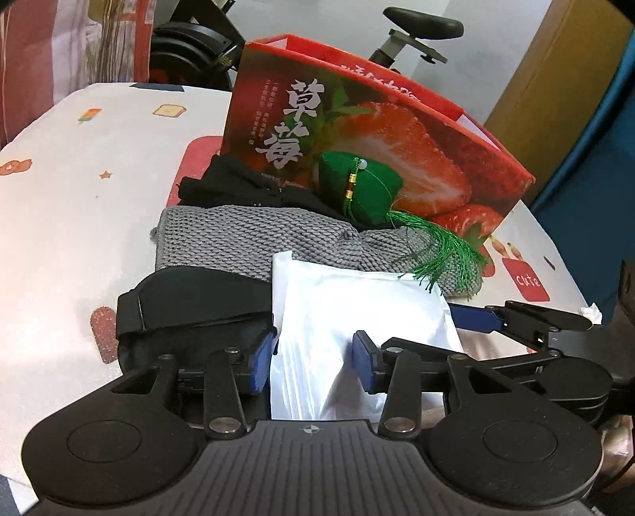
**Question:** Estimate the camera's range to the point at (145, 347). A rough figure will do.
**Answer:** 13cm

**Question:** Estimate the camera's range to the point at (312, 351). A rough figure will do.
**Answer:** 15cm

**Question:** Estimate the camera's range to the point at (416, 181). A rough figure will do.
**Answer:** 26cm

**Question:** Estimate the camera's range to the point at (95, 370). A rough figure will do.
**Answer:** 12cm

